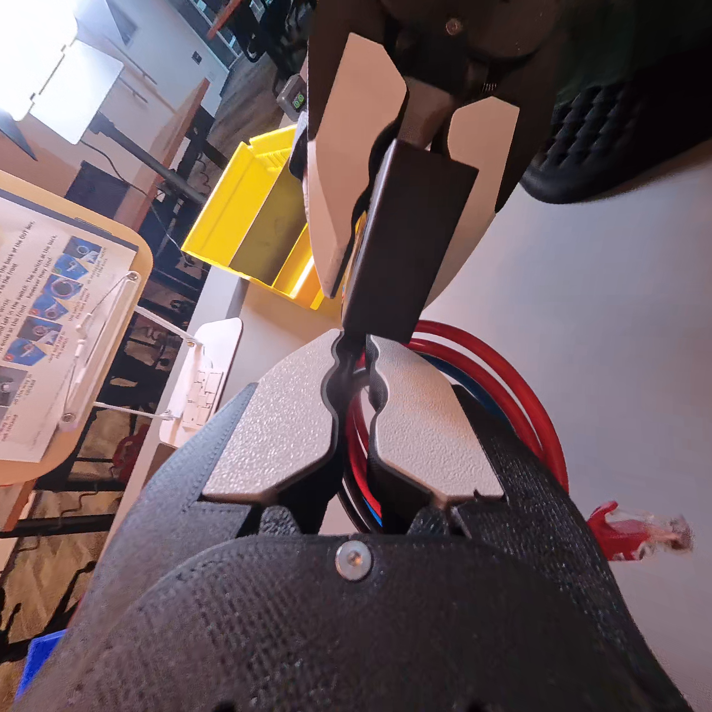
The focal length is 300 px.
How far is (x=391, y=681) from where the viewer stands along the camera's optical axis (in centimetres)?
3.8

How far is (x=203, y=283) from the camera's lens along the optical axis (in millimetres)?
2108

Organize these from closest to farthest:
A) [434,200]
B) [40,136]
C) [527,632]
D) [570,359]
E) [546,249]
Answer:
[527,632] → [434,200] → [570,359] → [546,249] → [40,136]

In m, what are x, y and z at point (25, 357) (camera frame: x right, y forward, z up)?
(-0.374, 0.338, -0.002)

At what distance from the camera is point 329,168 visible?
0.359 feet

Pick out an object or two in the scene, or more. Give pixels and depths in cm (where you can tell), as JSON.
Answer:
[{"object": "table", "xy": [577, 308], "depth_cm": 22.0}, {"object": "counter", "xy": [597, 327], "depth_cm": 20.9}, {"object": "black cord", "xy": [348, 366]}, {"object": "cords", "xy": [497, 369]}]

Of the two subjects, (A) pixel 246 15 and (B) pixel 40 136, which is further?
(B) pixel 40 136

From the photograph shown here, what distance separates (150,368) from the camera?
6.426 ft

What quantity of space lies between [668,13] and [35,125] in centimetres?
529.6

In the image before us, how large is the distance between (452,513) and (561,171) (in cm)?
29.6

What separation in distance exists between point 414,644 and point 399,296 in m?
0.093

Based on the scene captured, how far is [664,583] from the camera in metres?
0.154

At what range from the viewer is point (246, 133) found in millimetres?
3436

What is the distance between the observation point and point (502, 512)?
61 mm

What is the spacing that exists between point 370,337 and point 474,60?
112 millimetres

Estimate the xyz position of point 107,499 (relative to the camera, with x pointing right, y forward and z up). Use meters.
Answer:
(-1.932, 2.321, -1.116)

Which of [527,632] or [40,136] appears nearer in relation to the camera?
[527,632]

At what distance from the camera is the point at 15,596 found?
8.954 ft
